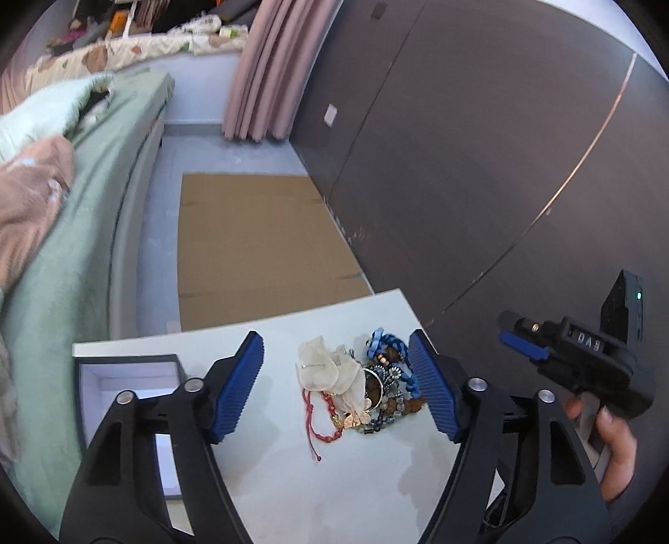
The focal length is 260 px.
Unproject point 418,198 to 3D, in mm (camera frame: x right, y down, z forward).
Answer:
(270, -226, 781)

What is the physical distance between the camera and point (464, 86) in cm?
54.8

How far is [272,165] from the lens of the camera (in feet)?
4.455

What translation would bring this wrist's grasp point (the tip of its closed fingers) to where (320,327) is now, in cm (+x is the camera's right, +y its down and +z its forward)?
(-1.7, 3.6, 17.7)

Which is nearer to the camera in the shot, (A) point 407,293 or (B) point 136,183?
(B) point 136,183

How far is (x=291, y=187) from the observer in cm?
127.2

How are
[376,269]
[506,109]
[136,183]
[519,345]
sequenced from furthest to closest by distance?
[376,269]
[136,183]
[506,109]
[519,345]

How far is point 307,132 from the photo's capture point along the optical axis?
137.1 centimetres

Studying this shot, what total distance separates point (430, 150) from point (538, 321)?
58.7 cm

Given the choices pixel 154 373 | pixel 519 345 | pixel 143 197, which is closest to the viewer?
pixel 154 373

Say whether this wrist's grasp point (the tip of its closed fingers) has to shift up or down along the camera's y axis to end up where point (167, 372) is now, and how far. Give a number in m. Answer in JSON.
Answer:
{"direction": "down", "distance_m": 0.061}

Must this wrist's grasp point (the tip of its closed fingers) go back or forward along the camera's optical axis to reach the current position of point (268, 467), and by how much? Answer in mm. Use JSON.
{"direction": "forward", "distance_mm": 54}

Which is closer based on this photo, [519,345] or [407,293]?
[519,345]

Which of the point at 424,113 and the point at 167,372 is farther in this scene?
the point at 424,113

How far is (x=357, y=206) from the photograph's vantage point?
1.055 m

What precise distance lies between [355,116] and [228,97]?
0.771 meters

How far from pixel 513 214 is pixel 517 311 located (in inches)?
9.63

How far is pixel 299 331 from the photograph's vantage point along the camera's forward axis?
294mm

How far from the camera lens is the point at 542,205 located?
0.446 m

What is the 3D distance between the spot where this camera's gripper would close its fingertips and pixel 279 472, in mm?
177

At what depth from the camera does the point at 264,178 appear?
1.247 m

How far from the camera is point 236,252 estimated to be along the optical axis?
2.947 ft

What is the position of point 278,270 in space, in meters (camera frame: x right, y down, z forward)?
(-0.202, 0.009, 0.916)

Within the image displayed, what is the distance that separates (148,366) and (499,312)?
2.367 ft

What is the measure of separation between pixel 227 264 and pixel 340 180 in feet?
2.084

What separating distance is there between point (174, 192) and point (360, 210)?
0.839 m

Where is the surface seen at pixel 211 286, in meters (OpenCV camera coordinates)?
(-0.405, 0.059, 0.777)
